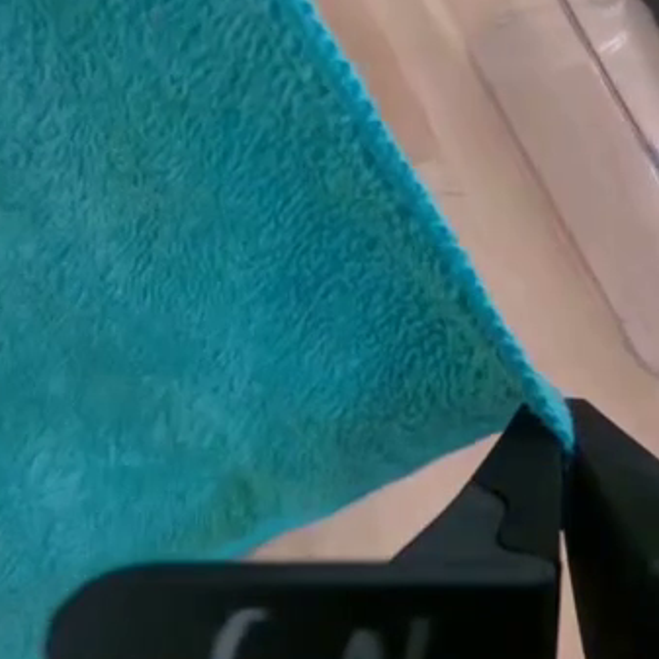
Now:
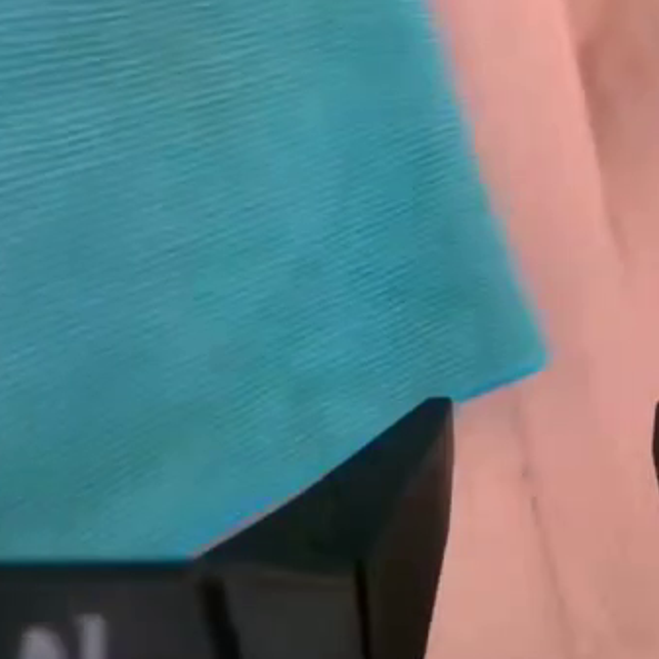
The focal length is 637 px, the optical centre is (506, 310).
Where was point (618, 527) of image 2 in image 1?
hidden
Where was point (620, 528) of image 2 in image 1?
hidden
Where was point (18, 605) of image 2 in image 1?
on the gripper
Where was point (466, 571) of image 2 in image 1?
out of view
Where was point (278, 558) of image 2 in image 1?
on the gripper
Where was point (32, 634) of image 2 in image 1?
on the gripper
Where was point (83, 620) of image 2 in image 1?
on the gripper
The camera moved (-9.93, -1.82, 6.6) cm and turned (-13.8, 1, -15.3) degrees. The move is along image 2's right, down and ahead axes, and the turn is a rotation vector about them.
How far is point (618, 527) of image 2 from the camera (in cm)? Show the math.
Match in image 1: hidden, so can't triangulate
Estimated depth: about 20.9 cm
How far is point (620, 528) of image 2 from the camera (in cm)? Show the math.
Match in image 1: hidden, so can't triangulate
Estimated depth: about 20.9 cm
